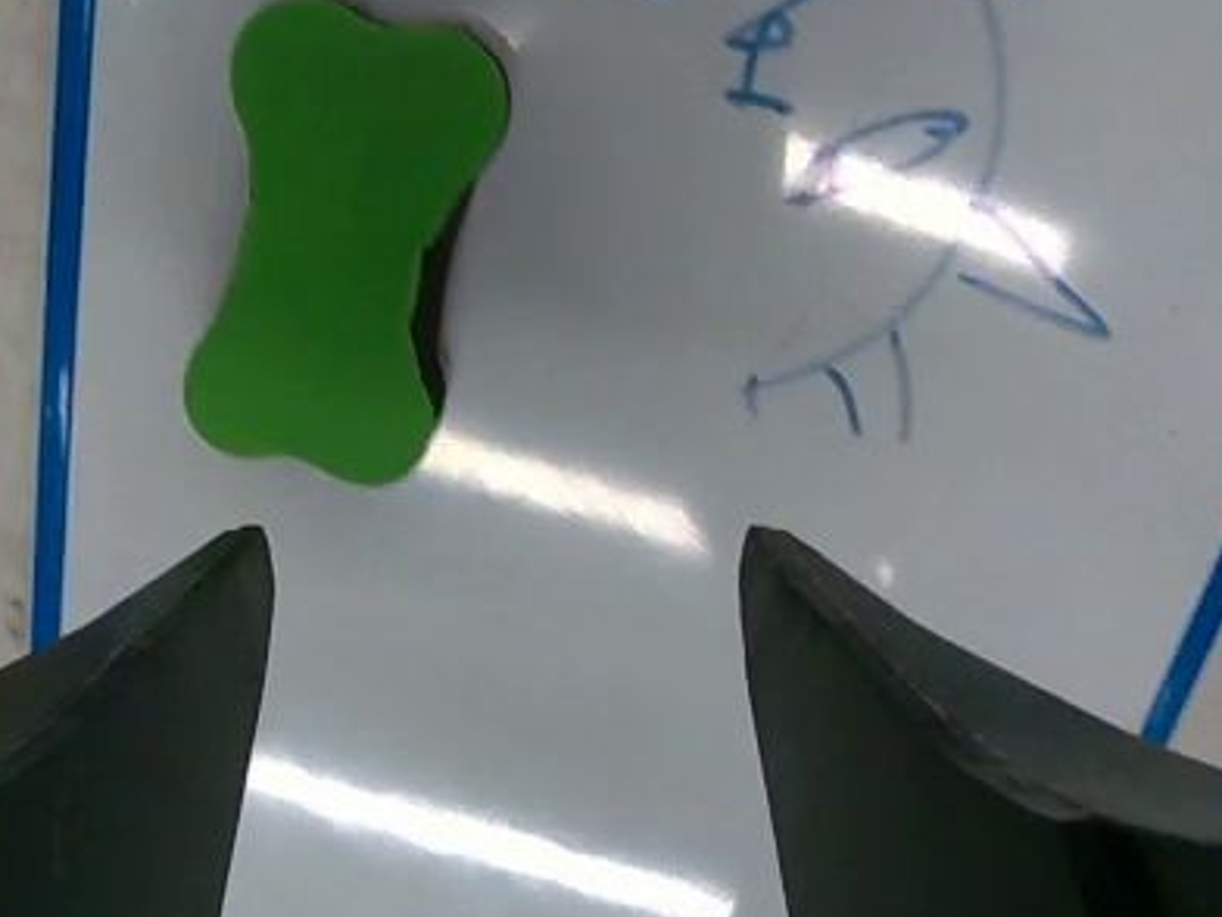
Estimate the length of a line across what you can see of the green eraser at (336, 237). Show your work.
Actual size ≈ 7.6 cm
Edge pixels: (287, 454), (384, 25)
Size in the image = √((384 − 287)² + (454 − 25)²) = 440 px
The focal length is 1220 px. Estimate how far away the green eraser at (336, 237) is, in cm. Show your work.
Depth = focal length × actual size ÷ size in the image = 1220 × 7.6 ÷ 440 = 21.1 cm
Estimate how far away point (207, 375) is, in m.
0.217
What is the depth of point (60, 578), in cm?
23.6
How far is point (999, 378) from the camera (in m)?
0.210
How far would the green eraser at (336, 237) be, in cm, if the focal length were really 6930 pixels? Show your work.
Depth = focal length × actual size ÷ size in the image = 6930 × 7.6 ÷ 440 = 119.7 cm
